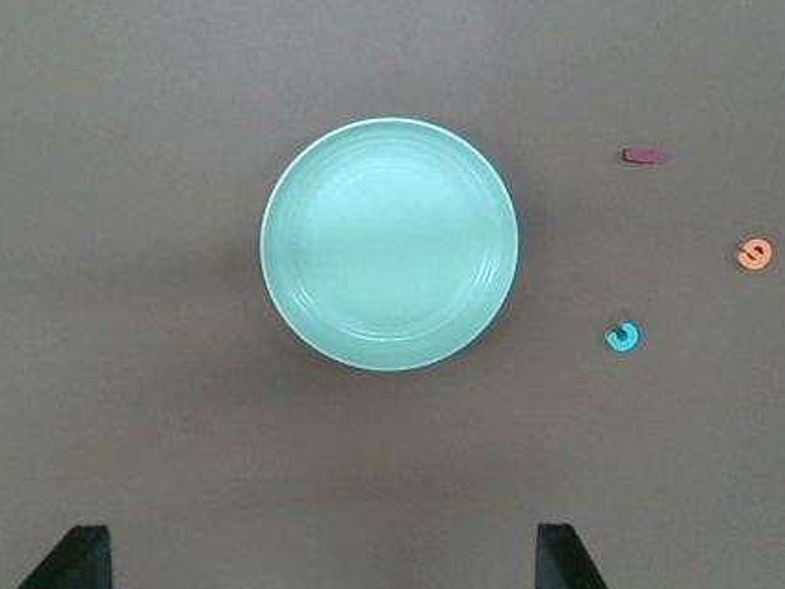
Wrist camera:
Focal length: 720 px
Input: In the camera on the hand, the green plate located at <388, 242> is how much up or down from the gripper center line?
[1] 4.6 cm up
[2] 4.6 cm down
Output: [1]
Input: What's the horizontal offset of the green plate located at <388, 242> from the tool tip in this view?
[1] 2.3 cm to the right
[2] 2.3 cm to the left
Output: [1]
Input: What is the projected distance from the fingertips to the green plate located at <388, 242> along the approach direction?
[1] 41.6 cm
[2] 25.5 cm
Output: [1]
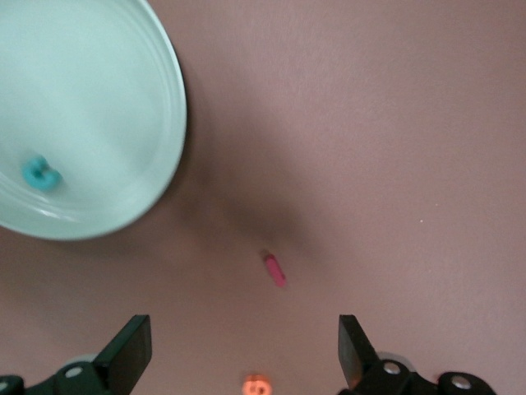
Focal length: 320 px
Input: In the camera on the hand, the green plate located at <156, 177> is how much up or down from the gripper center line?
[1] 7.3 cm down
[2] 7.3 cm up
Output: [2]
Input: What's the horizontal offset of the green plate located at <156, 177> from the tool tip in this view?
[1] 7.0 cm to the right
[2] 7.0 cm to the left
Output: [2]
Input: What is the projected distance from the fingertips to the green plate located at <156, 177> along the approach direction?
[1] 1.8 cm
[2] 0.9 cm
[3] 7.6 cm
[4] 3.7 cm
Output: [3]
